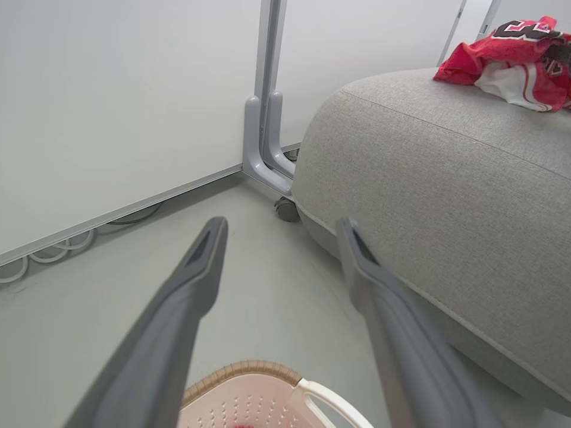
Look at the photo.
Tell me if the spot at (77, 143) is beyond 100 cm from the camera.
no

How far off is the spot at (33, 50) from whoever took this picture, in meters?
0.334 m

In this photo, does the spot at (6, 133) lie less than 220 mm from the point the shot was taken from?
no

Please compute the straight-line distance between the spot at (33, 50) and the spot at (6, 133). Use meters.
0.110 m

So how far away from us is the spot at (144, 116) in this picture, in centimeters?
48.1 cm

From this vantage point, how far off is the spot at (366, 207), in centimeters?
42.8 cm

